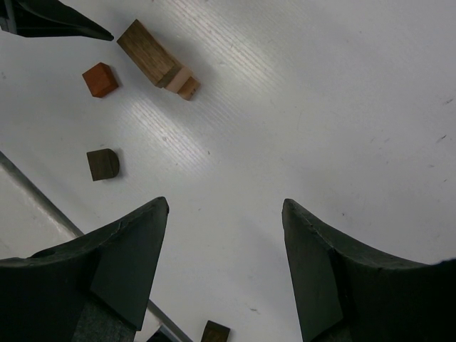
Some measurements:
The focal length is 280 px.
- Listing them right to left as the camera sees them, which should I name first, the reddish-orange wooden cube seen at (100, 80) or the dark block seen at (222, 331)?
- The dark block.
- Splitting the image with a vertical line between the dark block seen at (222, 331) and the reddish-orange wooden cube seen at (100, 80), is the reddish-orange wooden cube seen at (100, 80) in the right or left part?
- Left.
